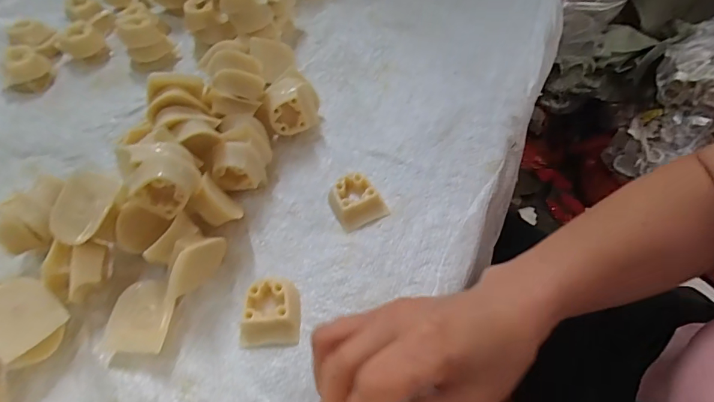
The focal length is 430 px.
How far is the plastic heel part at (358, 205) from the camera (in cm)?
33.1
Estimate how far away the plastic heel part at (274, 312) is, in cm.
28.4
